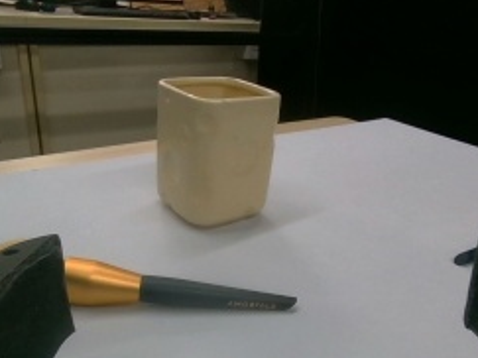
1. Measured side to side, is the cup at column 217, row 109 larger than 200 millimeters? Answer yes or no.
no
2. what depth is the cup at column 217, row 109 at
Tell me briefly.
Close to 307 millimeters.
